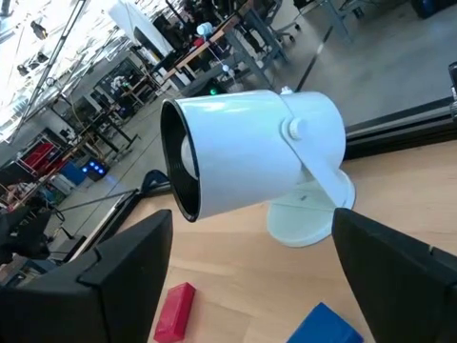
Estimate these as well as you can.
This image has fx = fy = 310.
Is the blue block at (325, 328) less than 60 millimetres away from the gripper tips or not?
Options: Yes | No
No

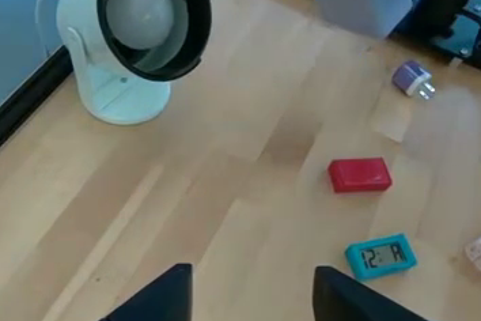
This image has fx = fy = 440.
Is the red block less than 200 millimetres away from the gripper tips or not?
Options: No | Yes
No

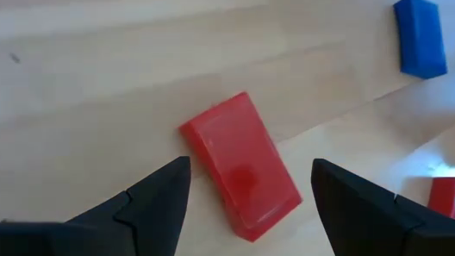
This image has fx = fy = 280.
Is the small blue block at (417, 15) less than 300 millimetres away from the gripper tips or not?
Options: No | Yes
Yes

